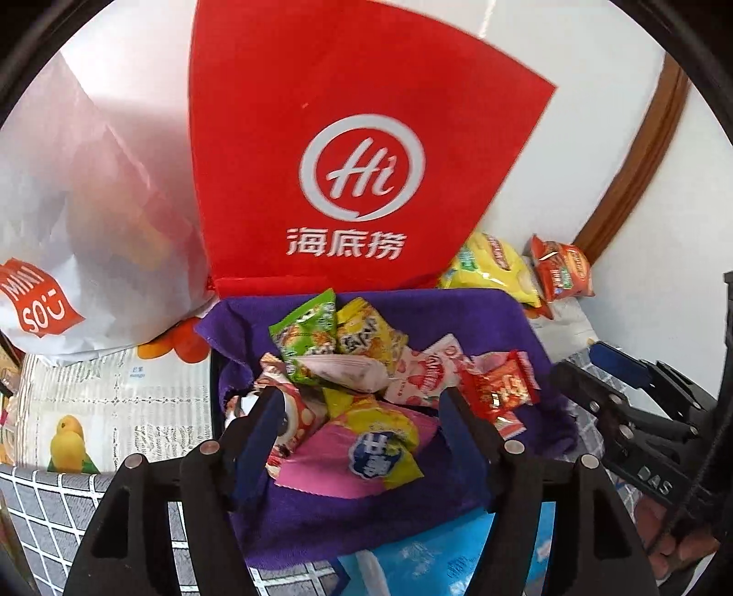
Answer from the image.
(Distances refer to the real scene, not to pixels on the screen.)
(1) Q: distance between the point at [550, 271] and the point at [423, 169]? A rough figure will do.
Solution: 37 centimetres
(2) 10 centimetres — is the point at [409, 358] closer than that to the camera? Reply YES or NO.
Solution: NO
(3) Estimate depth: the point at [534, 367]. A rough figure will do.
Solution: 27 centimetres
